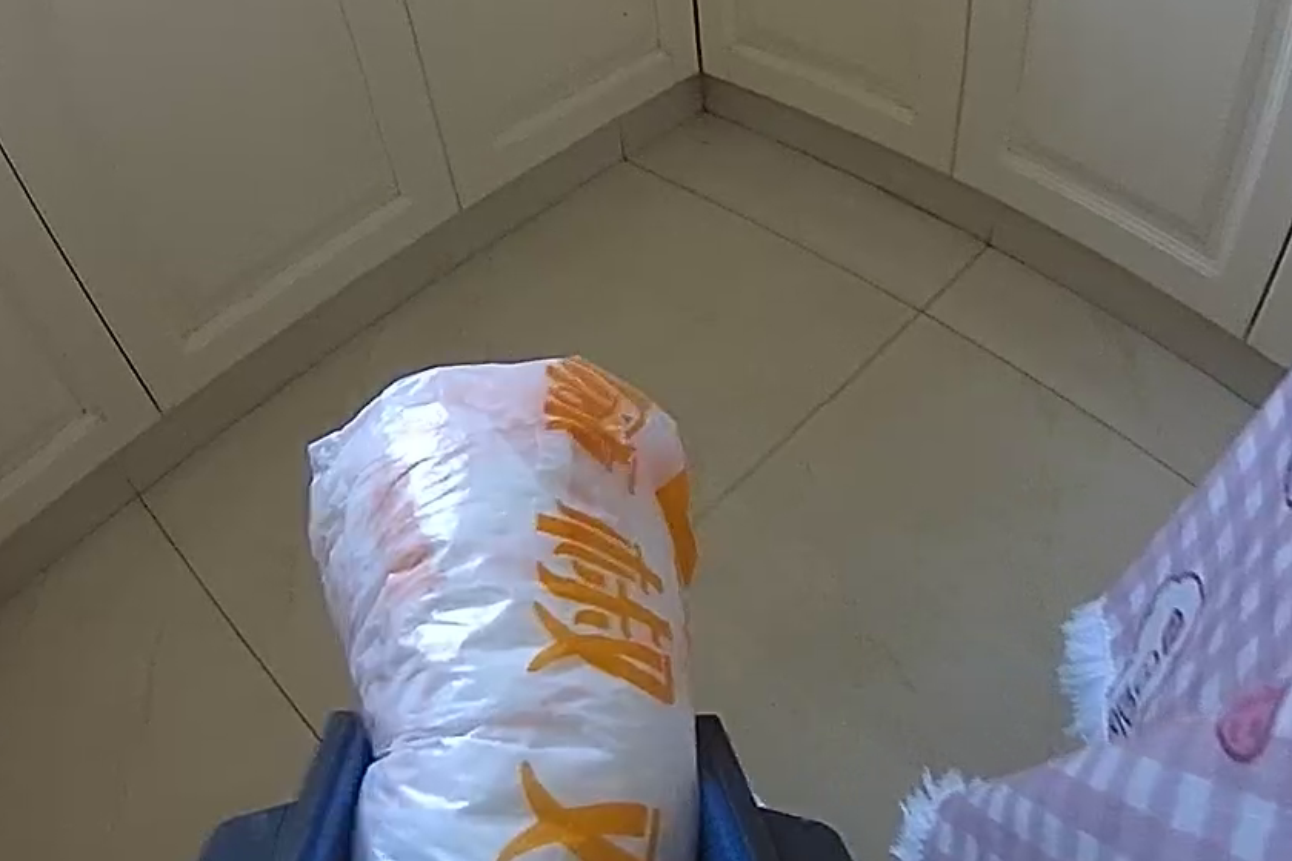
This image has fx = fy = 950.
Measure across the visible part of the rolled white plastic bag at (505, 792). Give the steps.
Physical span ~ 3.6 cm
Edges: (363, 786), (693, 801)
Span in the image = sqrt((693 - 363)**2 + (801 - 786)**2) = 330 px
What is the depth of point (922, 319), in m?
1.01
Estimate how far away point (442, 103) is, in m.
1.02
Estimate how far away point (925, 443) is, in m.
0.91
